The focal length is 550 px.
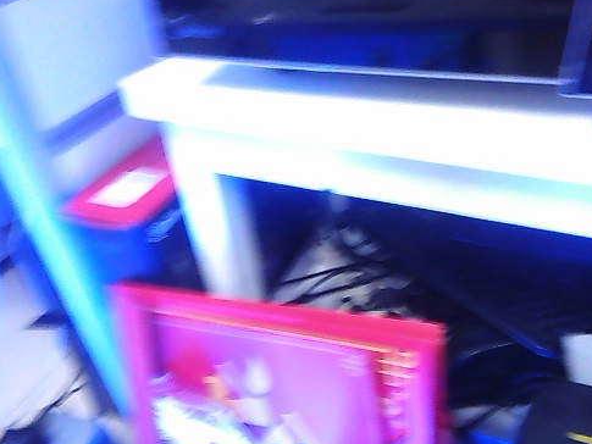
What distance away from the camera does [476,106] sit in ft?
1.444

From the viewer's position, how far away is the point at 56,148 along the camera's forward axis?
26.27 inches

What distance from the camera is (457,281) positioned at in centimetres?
73.4

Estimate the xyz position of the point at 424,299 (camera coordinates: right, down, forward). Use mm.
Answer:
(188, 114, 801)

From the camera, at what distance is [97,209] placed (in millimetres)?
652

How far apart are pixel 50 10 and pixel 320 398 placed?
0.501 meters

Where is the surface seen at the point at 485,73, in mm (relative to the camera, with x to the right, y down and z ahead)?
(138, -109, 401)

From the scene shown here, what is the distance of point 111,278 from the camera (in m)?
0.701

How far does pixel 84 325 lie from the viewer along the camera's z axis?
0.786m

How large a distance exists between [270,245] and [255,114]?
38.2cm

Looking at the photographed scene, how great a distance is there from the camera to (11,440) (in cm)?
92.2

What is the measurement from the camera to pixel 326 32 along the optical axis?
425 millimetres

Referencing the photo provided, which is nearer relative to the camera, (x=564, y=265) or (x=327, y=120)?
(x=327, y=120)

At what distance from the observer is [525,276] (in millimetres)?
719

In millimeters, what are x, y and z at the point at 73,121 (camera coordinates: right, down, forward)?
(-260, -118, 683)

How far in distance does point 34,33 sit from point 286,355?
0.430m

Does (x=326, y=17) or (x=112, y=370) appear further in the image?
(x=112, y=370)

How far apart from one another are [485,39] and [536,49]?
36 mm

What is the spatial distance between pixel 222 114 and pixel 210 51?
5.5 centimetres

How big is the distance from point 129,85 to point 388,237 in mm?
450

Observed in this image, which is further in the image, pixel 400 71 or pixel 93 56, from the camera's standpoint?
pixel 93 56
